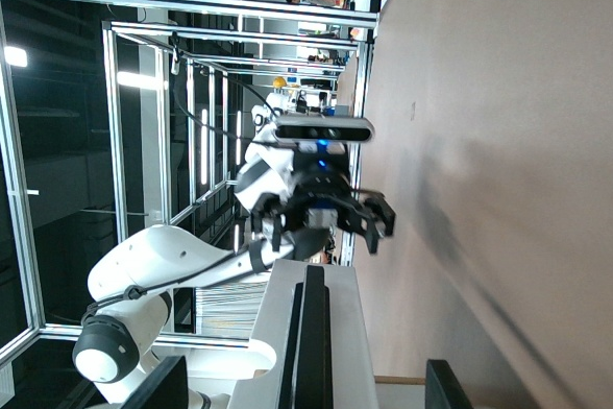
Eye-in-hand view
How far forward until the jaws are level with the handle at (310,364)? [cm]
About 4.3 centimetres, forward only.
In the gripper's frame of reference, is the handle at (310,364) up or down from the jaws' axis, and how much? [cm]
Move 2.1 centimetres down.
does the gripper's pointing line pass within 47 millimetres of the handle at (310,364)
Yep
